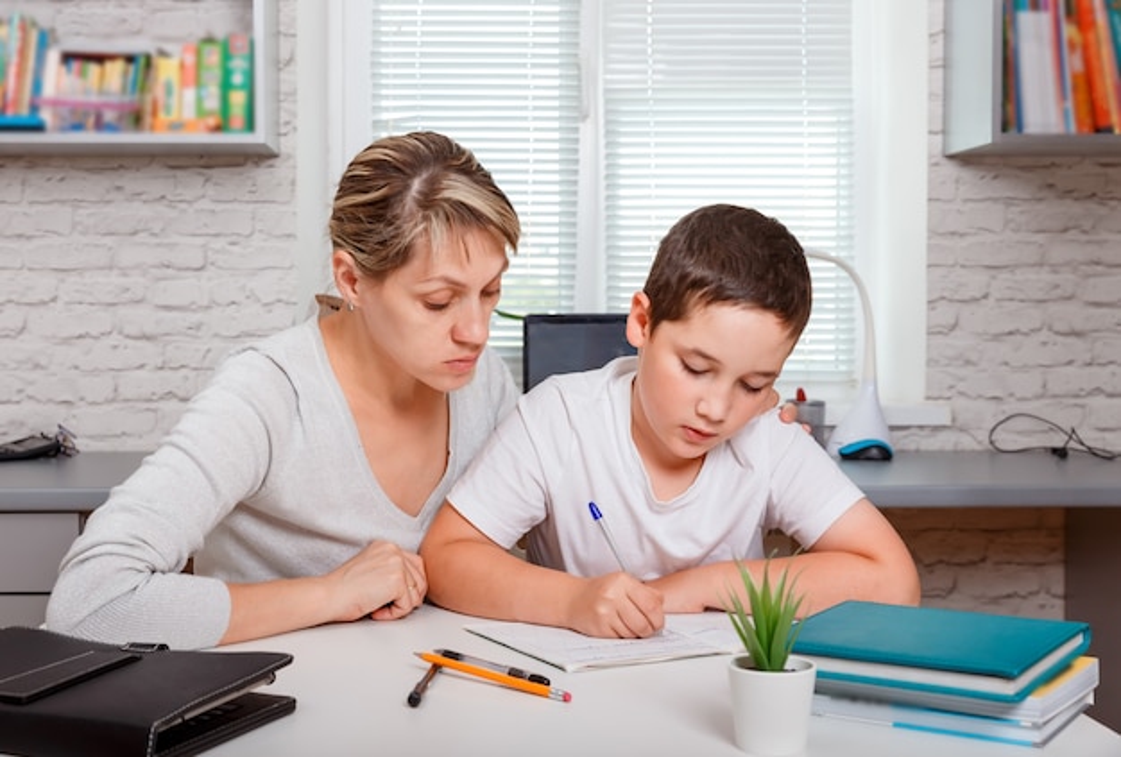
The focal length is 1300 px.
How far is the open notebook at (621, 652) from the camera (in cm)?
128.5
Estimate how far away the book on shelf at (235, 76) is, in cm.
293.4
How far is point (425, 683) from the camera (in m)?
1.097
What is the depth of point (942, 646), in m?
1.049
